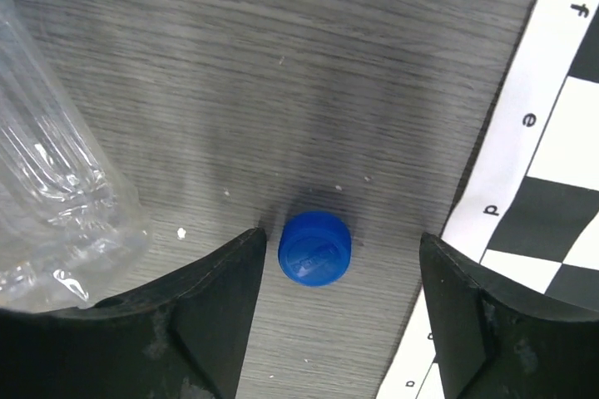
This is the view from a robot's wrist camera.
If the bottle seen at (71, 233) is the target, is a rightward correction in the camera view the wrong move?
yes
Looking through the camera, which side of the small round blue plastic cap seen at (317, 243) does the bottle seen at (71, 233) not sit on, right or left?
right
